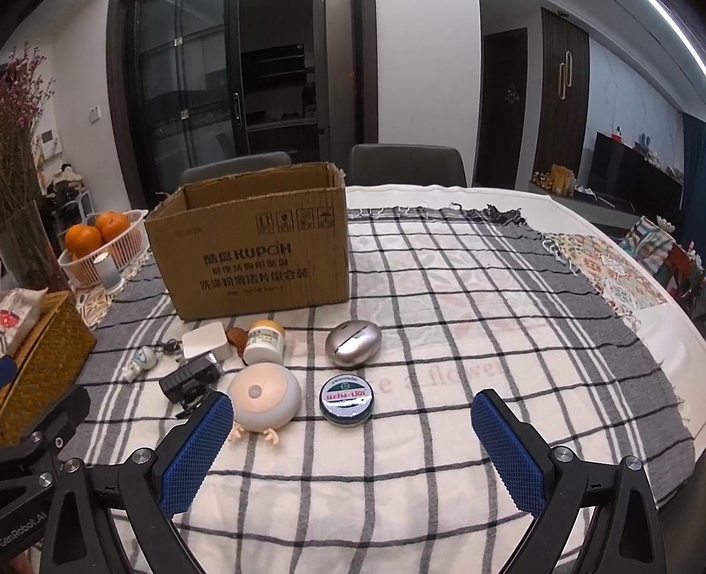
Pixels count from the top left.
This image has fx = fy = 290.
How far does the camera sit from the white jar at (264, 342), in cm? Roughly 26.8 centimeters
Which one is closer up, the round tin at (347, 400) or the silver egg-shaped case at (354, 343)? The round tin
In terms of distance from the camera, does the pink round toy at (264, 398) exceed the open cardboard box at (252, 253)? No
When you look at this photo, can you tell me which of the two, the point at (437, 461) or the point at (316, 67), is positioned farther away from the camera that took it? The point at (316, 67)
Determine the additional camera distance of the point at (564, 198) over the point at (430, 300). Report lengths in cm. Roughly 166.4 centimeters
From the camera's point of view, how much farther is the point at (304, 207) than the point at (302, 524), in cm? Roughly 12.3 centimeters
Quick sanity check: the point at (572, 145) more than 97 centimeters out from the camera? Yes
